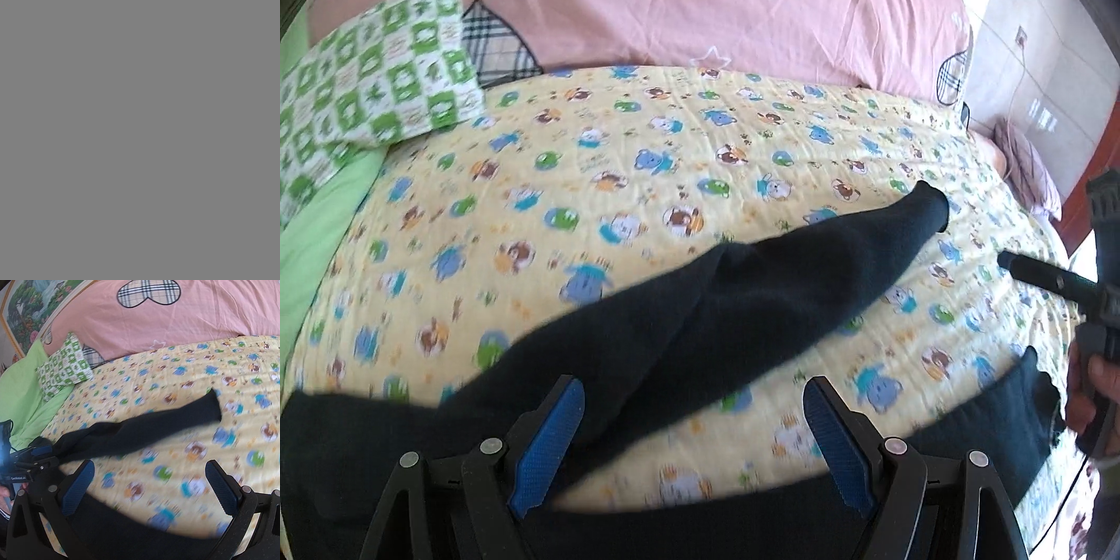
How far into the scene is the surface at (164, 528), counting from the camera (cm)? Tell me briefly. Along the camera's viewing axis, the surface at (164, 528) is 11.7 centimetres out.
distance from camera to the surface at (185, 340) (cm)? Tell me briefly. From the lens, the surface at (185, 340) is about 37.3 centimetres away.
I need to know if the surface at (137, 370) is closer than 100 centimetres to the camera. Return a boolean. true
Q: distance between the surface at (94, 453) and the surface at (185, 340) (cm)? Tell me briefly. From the surface at (94, 453) to the surface at (185, 340) it is 44.0 centimetres.
